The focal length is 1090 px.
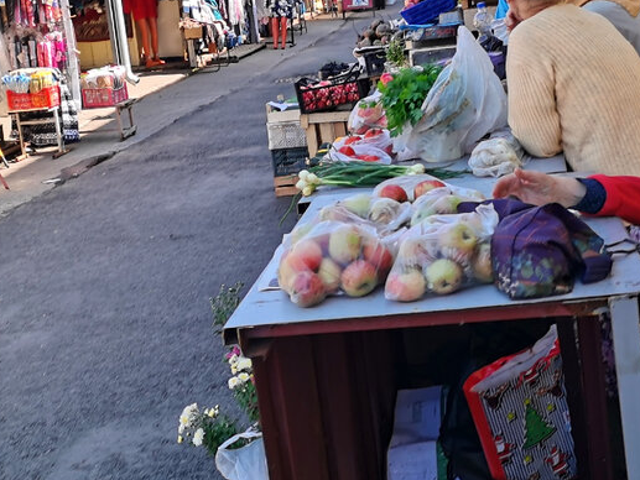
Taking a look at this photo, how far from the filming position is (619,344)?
87.5 inches

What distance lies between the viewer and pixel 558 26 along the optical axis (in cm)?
336

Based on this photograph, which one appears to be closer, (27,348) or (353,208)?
(353,208)

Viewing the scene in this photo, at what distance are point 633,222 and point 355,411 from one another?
39.6 inches

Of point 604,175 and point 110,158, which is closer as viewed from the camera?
point 604,175

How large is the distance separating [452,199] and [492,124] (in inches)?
44.4

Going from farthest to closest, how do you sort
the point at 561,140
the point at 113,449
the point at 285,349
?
the point at 113,449
the point at 561,140
the point at 285,349

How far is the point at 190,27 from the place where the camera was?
57.8 feet

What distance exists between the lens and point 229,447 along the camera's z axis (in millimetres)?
3623

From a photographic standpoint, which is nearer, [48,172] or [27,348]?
[27,348]

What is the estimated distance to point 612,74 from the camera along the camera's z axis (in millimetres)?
3358

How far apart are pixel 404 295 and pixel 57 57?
10.5 m

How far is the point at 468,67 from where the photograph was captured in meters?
3.82

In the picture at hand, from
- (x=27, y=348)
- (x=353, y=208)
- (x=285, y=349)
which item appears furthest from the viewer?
(x=27, y=348)

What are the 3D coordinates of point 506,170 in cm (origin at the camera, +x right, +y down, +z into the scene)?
(59, -22, 337)

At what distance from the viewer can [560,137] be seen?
348 cm

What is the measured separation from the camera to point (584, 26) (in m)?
3.36

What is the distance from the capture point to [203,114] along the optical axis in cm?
1307

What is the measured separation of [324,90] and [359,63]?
665mm

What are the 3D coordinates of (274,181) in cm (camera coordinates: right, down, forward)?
(-35, -46, 846)

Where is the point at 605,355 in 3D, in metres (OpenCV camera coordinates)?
(0.93, 0.38, 3.52)

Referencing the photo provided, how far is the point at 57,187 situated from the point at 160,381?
5.03 metres

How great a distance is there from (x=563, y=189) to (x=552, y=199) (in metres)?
0.04
